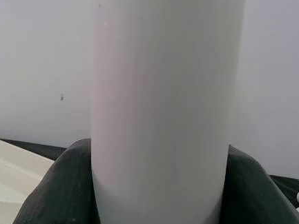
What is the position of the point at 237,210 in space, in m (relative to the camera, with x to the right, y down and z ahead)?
(0.020, 0.022, 0.064)

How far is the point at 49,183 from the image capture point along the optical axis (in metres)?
0.062

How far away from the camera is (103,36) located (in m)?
0.063

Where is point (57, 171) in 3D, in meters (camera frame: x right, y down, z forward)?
(-0.022, 0.014, 0.066)

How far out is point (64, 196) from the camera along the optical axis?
2.28 inches

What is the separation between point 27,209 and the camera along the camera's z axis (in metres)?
0.057

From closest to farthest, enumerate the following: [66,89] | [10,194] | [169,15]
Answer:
[169,15] → [10,194] → [66,89]

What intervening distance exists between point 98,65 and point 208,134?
2.9 centimetres

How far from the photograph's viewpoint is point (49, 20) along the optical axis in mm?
468

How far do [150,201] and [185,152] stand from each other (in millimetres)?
13

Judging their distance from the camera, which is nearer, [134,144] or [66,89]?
[134,144]

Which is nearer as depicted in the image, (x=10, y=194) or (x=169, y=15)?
(x=169, y=15)

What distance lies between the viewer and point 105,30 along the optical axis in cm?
6.2

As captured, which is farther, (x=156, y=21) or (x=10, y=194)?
(x=10, y=194)

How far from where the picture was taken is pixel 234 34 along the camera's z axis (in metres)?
0.065

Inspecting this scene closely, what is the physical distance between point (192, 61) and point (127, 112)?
0.057 feet

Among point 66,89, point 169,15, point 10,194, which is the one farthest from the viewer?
point 66,89

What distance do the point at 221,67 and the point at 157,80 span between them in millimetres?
15

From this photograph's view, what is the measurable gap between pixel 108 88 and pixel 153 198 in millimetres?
26

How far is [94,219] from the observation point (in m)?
0.068

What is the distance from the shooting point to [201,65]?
2.37 inches

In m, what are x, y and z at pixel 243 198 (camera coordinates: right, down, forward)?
(0.021, 0.019, 0.063)
